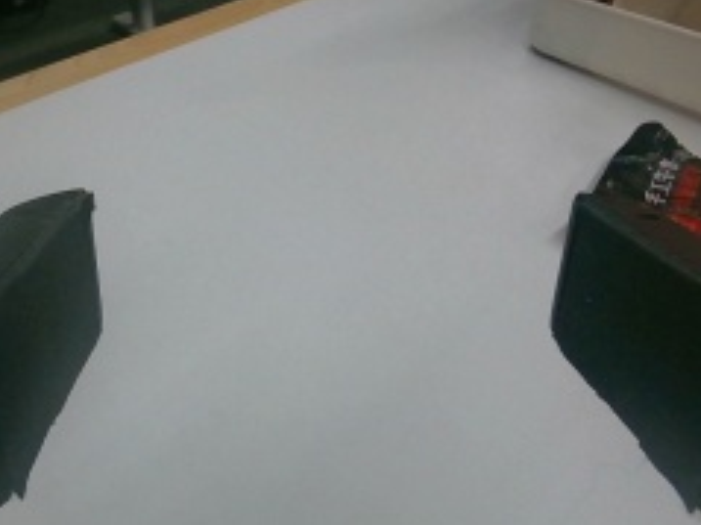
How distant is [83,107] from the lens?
0.388 meters

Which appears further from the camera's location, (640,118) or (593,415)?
(640,118)

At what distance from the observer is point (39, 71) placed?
444 millimetres

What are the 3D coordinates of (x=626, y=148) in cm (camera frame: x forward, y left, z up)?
(36.7, -15.2, 6.4)

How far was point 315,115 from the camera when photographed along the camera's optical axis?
0.398m

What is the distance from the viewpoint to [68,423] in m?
0.231

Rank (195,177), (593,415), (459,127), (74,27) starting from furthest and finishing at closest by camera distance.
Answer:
(74,27)
(459,127)
(195,177)
(593,415)

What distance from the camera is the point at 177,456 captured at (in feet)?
0.741

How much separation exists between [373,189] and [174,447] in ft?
0.582

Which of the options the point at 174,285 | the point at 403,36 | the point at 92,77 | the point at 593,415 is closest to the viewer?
the point at 593,415

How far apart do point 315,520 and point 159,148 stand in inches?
9.26

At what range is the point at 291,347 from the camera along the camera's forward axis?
0.266m

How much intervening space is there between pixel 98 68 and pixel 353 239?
0.264m

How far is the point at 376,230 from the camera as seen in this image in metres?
0.324

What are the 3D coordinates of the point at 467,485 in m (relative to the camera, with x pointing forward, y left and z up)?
(0.228, -0.040, -0.078)

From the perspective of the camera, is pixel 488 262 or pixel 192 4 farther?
pixel 192 4

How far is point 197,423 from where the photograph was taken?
236 millimetres

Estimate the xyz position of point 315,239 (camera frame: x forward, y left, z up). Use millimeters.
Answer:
(315, 18, 12)

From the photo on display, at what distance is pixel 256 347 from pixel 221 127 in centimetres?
17.1

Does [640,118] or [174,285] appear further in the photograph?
[640,118]

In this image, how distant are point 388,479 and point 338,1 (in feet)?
1.393

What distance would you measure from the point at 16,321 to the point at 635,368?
80mm

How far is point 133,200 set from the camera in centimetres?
32.6
